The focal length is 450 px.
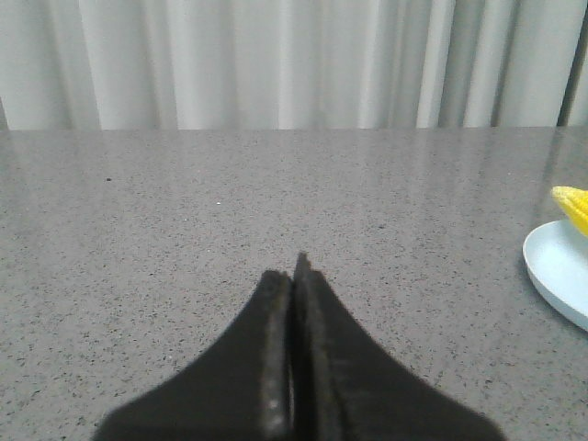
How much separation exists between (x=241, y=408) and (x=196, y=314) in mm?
309

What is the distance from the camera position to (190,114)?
771mm

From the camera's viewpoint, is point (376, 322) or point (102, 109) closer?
point (376, 322)

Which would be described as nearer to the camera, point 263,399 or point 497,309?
point 263,399

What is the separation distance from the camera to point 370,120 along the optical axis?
0.78 meters

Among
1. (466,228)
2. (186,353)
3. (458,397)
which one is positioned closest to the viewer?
(458,397)

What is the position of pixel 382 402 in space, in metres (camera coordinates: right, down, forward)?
(0.012, 0.029, 0.064)

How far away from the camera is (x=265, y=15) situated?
0.71 meters

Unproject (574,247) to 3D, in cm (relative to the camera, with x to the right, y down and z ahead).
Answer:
(26.6, 4.5, 43.2)

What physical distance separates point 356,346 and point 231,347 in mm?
22

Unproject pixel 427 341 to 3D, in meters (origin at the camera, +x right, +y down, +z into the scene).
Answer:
(0.096, 0.102, 0.328)

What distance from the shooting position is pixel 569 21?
71.4 cm

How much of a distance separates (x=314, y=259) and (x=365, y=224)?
8.7 cm

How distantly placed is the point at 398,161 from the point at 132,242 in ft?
1.25

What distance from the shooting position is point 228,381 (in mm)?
68

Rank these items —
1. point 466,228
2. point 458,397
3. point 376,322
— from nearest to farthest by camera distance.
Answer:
point 458,397
point 376,322
point 466,228

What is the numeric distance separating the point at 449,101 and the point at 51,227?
2.119ft

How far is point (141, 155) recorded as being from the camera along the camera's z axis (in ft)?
2.19

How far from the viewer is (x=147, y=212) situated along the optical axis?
50.7cm

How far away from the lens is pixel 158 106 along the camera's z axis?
79.3 cm

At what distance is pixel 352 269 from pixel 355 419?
35.2 cm

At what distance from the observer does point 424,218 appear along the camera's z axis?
0.49 metres
